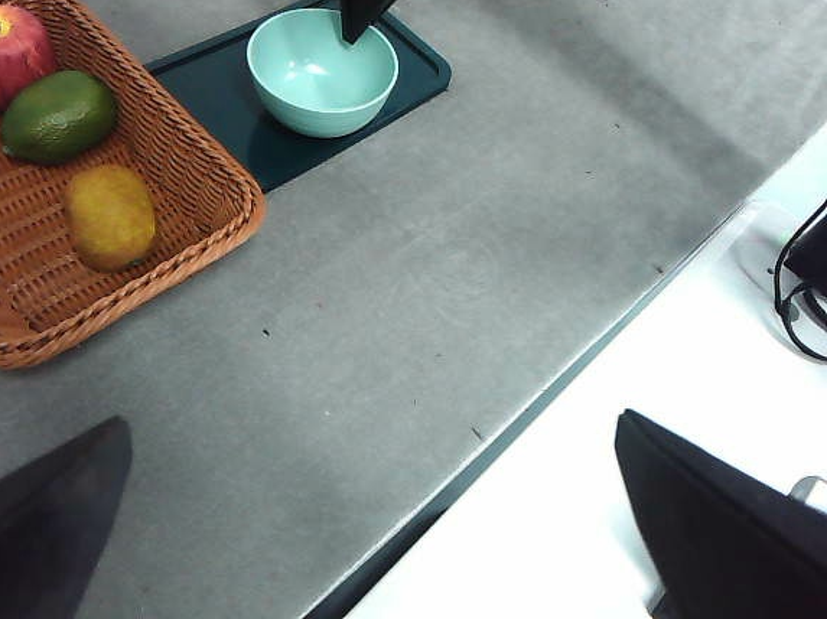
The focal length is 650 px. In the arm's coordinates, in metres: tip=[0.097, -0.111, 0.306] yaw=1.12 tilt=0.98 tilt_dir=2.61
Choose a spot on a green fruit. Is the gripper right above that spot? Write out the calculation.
Green fruit: at (57, 116)
Spot straight below the gripper: below the image
Error right in the image ≈ -0.197 m
Error up in the image ≈ 0.304 m
Image right, in the arm's axes = (cos(yaw), sin(yaw)) = (cos(1.12), sin(1.12)) = (0.436, 0.900)
Image up, in the arm's axes = (-sin(yaw), cos(yaw)) = (-0.900, 0.436)
Move = error right × image right + error up × image up = -0.197 × (0.436, 0.900) + 0.304 × (-0.900, 0.436) = (-0.359, -0.045) m
Goal = tip + move = (0.097, -0.111) + (-0.359, -0.045) = (-0.262, -0.156) m
Length of the move = √((-0.359)² + (-0.045)²) = 0.362 m
Lined up (within 0.02 m)? 0.362 ≥ 0.02, so no
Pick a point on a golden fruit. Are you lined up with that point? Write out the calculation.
Golden fruit: at (110, 215)
Spot straight below the gripper: below the image
Error right in the image ≈ -0.146 m
Error up in the image ≈ 0.225 m
Image right, in the arm's axes = (cos(yaw), sin(yaw)) = (cos(1.12), sin(1.12)) = (0.436, 0.900)
Image up, in the arm's axes = (-sin(yaw), cos(yaw)) = (-0.900, 0.436)
Move = error right × image right + error up × image up = -0.146 × (0.436, 0.900) + 0.225 × (-0.900, 0.436) = (-0.266, -0.033) m
Goal = tip + move = (0.097, -0.111) + (-0.266, -0.033) = (-0.169, -0.144) m
Length of the move = √((-0.266)² + (-0.033)²) = 0.268 m
Lined up (within 0.02 m)? 0.268 ≥ 0.02, so no
